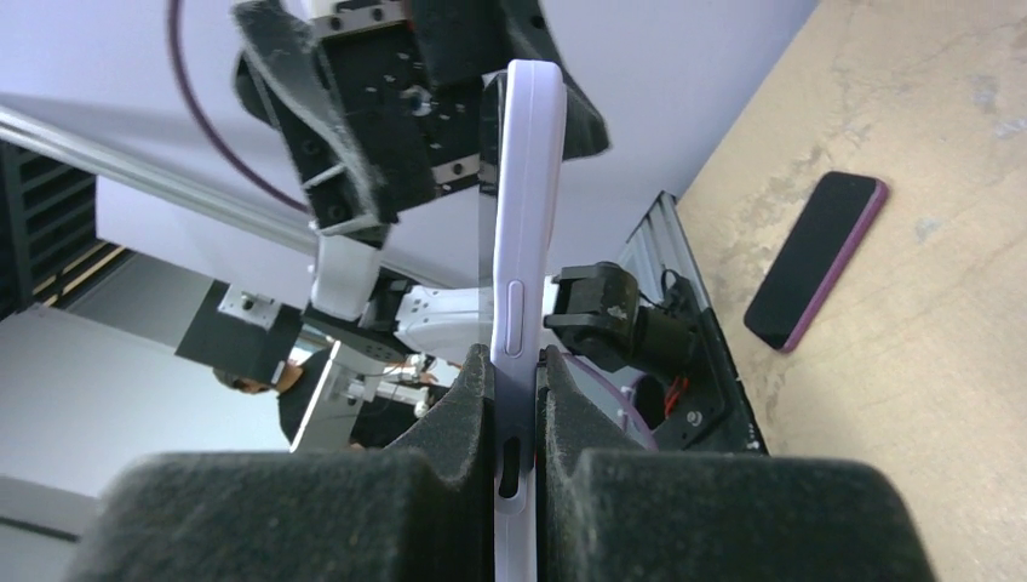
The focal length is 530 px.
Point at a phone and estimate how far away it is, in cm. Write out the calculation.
Position in the image: (847, 200)
Edges: (762, 339), (861, 176)
Span in pixels = sqrt((861 - 762)^2 + (339 - 176)^2) = 191 px
Real span: about 14.5 cm
Depth = focal length * real span / span in pixels = 530 * 14.5 / 191 = 40.2 cm
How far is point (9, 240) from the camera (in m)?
2.598
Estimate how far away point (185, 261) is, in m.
1.082
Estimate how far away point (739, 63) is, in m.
0.622
